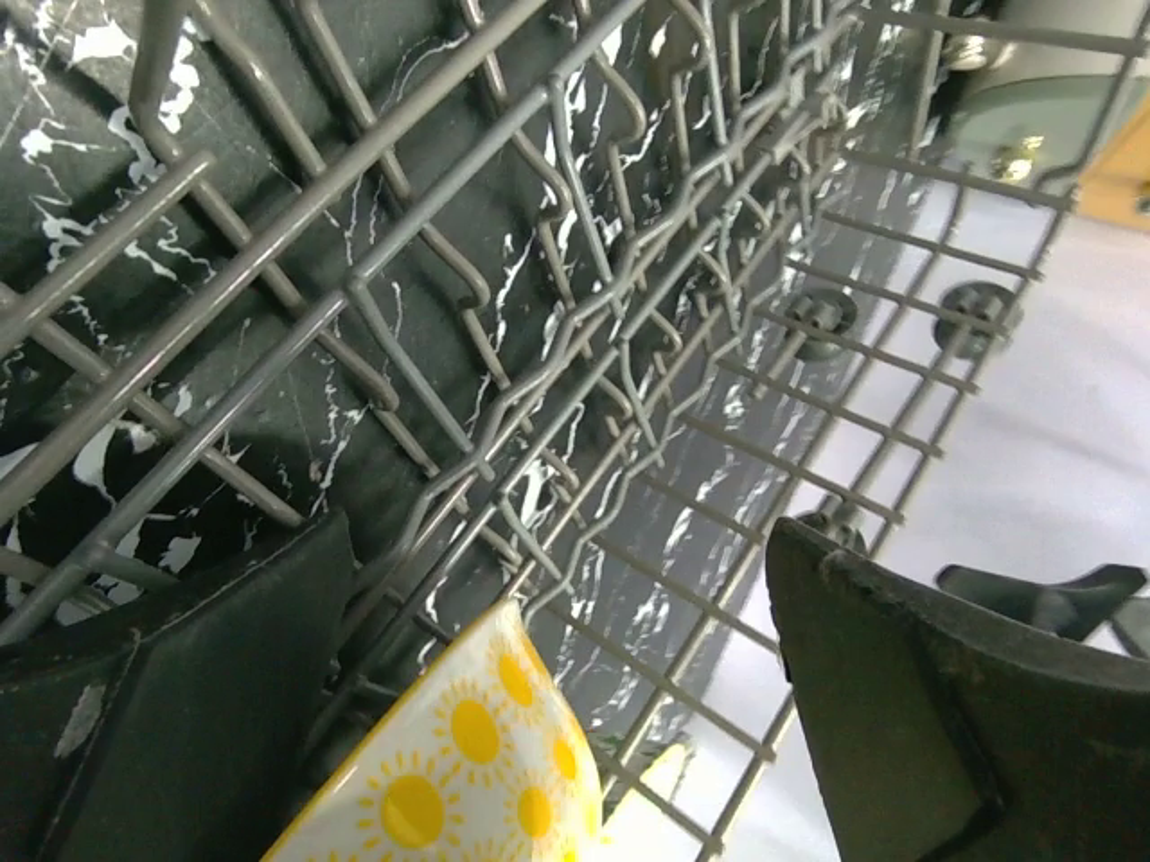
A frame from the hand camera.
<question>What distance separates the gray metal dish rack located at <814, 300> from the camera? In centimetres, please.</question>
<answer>approximately 36.5 cm</answer>
